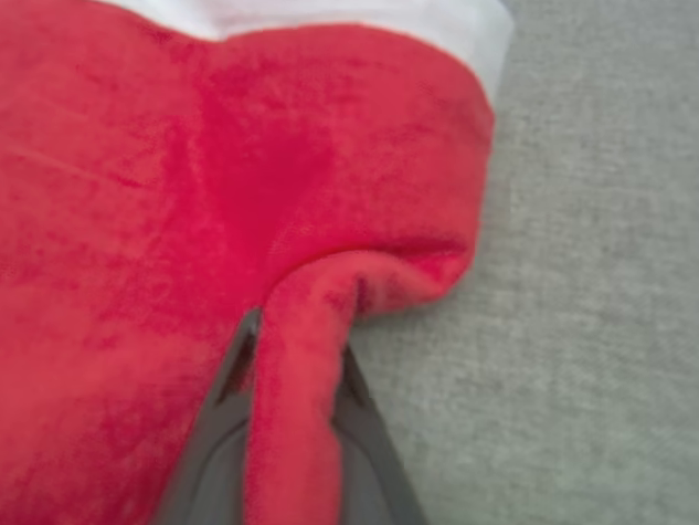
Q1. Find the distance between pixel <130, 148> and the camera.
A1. About 10.6 cm from the camera.

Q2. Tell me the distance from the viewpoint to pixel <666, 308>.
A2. 9.4 cm or so.

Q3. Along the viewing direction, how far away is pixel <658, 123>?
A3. About 12.2 cm from the camera.

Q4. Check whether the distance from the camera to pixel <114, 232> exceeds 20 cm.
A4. No

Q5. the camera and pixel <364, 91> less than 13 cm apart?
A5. Yes

